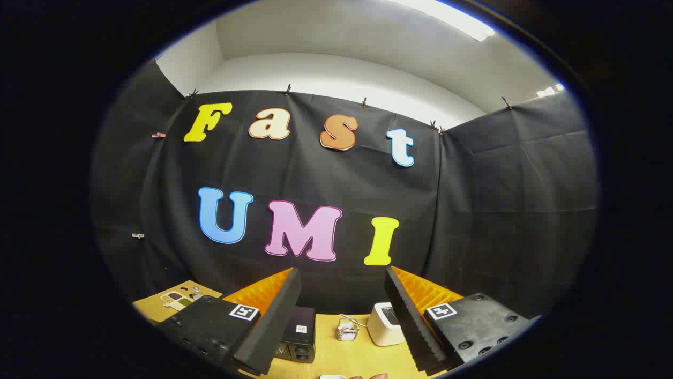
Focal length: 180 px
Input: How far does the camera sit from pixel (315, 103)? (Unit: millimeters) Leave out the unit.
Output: 971
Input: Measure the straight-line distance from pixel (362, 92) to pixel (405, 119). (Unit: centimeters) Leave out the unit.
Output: 40.1
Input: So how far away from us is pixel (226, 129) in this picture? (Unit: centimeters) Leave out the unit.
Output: 85.7
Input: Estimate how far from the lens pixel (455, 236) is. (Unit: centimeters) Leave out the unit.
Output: 82.5
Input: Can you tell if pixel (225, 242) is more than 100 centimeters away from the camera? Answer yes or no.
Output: no
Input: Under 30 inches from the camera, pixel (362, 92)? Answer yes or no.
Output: no
